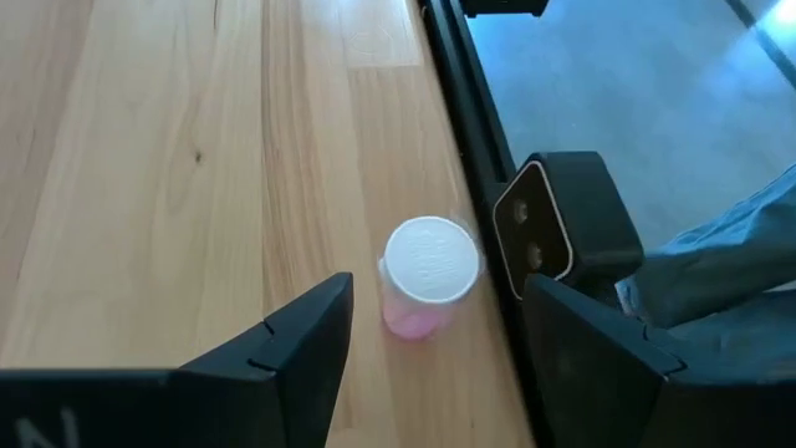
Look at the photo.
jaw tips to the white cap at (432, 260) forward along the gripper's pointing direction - 8 millimetres
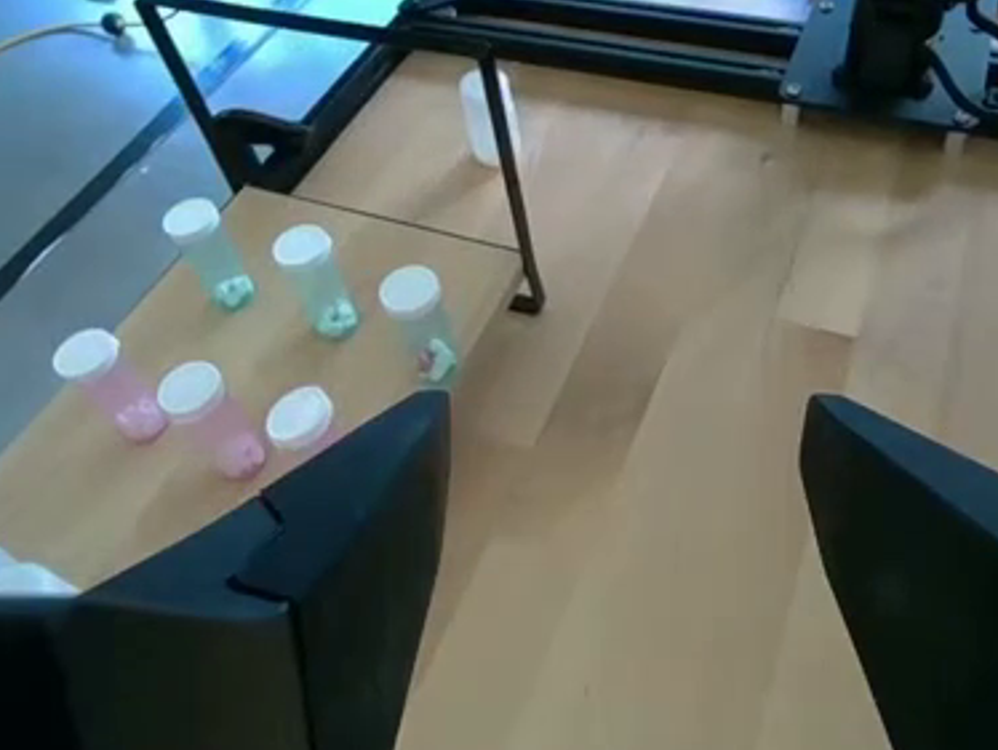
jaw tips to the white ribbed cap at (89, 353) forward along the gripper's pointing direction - 252 millimetres
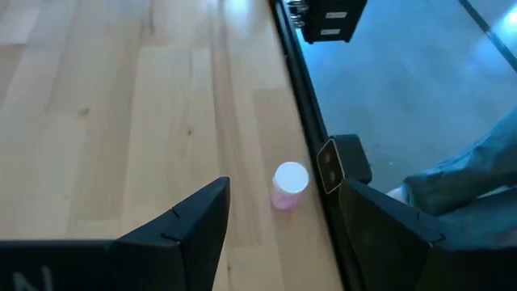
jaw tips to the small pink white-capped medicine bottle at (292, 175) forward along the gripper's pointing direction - 95 millimetres
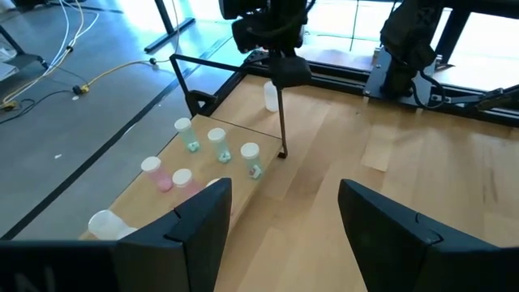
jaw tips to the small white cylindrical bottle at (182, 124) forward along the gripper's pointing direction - 320 millimetres
